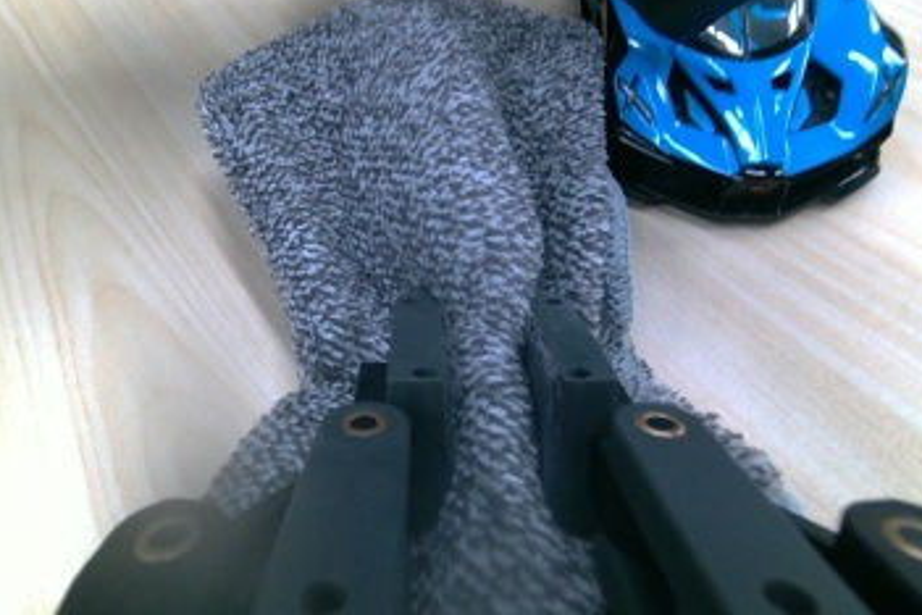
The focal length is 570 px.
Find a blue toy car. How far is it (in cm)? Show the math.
Position in the image: (757, 69)
Edges: (608, 101), (899, 101)
Size in the image = 899 − 608 = 291 px
Physical size ≈ 6.4 cm
Depth = focal length × physical size ÷ size in the image = 570 × 6.4 ÷ 291 = 12.5 cm
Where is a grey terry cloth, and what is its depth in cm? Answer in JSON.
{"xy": [405, 135], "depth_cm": 9.8}
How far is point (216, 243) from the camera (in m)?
0.152
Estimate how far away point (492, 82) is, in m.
0.114
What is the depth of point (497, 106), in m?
0.109
